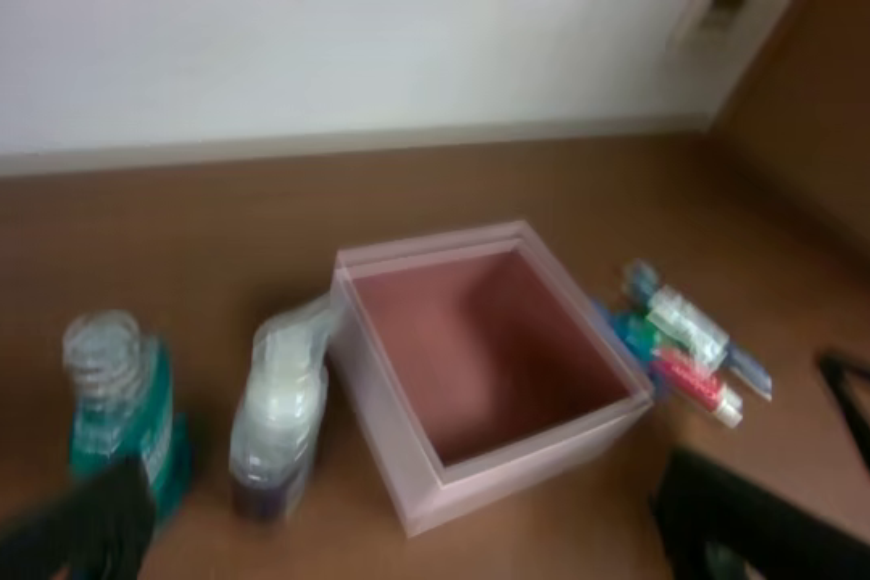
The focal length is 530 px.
Q1. Which direction and how far sideways to align the fingertips with the bottle at [276, 424]?
A: right 6.9 centimetres
B: left 6.9 centimetres
A1. B: left 6.9 centimetres

Q2. Would the gripper still be short of the container at [498, 387] after advancing 60 centimetres in the direction it points?
A: No
B: Yes
A2. A: No

Q3. Measured only along the gripper's pointing direction, how far away from the fingertips is the bottle at [276, 424]?
A: 14.5 centimetres
B: 35.0 centimetres
C: 22.5 centimetres
A3. A: 14.5 centimetres

Q4. How far left/right must the TCP travel to sit in line with the container at [498, 387]?
A: right 8.2 centimetres
B: left 8.2 centimetres
A4. A: right 8.2 centimetres

